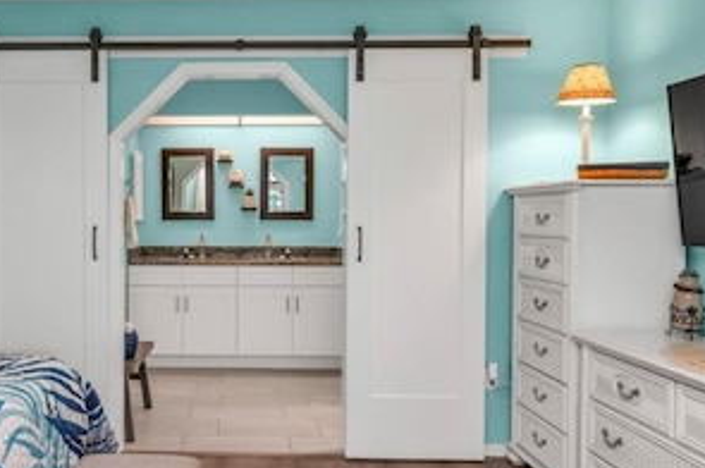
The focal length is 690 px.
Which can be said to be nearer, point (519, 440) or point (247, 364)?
point (519, 440)

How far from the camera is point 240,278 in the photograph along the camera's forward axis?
5567mm

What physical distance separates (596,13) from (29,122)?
2999mm

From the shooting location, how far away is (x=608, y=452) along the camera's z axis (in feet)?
9.53

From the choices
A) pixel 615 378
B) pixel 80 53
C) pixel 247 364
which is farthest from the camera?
pixel 247 364

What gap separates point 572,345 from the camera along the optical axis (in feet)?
10.3

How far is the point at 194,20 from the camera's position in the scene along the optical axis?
3.56 m

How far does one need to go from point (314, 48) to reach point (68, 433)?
2328mm

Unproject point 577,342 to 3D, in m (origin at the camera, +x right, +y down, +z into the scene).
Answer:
(0.89, 0.45, 3.11)

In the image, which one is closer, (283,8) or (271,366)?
(283,8)

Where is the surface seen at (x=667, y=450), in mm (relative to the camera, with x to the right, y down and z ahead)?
(1001, 714, 2540)

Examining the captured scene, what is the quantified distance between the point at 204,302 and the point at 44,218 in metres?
2.23

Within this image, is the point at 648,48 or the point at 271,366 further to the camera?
the point at 271,366

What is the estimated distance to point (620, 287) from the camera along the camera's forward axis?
3176 mm

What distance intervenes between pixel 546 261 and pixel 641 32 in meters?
1.21

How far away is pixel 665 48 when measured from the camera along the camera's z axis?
345 centimetres

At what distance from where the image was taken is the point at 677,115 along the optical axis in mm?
2944

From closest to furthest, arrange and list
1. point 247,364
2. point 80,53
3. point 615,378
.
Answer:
point 615,378, point 80,53, point 247,364

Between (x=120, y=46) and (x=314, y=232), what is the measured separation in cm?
298

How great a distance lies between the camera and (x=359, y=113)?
3677mm

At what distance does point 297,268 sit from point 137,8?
2662mm

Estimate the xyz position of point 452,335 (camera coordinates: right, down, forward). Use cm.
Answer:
(48, 53, 378)

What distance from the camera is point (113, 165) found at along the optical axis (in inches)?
138
